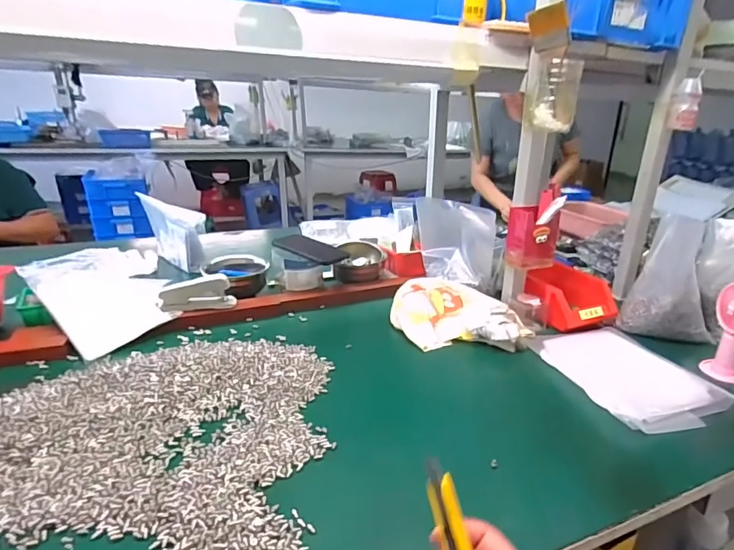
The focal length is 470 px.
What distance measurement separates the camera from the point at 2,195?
2.00 metres

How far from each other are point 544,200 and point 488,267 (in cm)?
15.7

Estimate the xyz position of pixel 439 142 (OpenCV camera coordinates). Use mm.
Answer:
(167, -293, 1070)

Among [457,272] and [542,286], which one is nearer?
[542,286]

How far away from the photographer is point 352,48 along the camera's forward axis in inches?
26.43

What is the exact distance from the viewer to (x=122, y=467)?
0.53 meters

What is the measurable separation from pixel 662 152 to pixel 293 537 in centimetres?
91.3

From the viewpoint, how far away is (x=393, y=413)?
0.63 m

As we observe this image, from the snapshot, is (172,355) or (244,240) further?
(244,240)

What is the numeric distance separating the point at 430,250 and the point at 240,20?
526mm

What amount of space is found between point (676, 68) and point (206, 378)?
965 millimetres

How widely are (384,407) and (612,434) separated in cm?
30.2

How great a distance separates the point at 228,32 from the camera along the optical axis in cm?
61.1

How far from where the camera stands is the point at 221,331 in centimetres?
84.8

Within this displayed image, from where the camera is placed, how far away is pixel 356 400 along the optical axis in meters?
0.64

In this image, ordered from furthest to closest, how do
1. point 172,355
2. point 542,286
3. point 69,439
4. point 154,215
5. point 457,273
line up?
point 154,215
point 457,273
point 542,286
point 172,355
point 69,439

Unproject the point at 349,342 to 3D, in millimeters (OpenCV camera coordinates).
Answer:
(-27, 119, 825)

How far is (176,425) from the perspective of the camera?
1.989 feet

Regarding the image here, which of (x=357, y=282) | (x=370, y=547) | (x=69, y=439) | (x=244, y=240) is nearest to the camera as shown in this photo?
(x=370, y=547)

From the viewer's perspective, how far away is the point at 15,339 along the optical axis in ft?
2.65

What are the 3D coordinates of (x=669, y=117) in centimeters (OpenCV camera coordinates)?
(56.9, -29.5, 85.0)

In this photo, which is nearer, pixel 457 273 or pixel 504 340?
pixel 504 340

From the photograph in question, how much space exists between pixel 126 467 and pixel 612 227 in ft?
3.37
